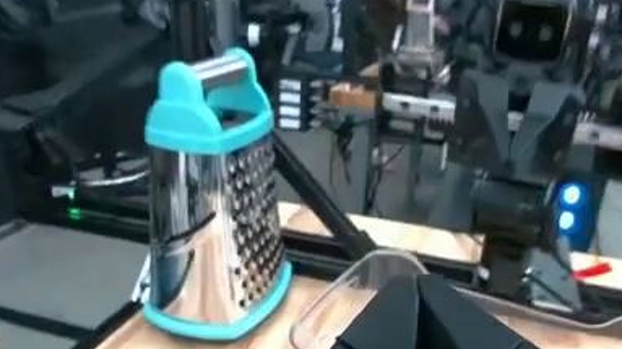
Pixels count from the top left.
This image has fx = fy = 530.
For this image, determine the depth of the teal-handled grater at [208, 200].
468 millimeters

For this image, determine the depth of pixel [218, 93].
528 millimeters

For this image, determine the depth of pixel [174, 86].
436 millimeters

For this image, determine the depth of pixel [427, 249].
662 millimeters

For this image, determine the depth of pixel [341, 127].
1730 millimeters

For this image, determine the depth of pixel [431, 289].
94 millimeters

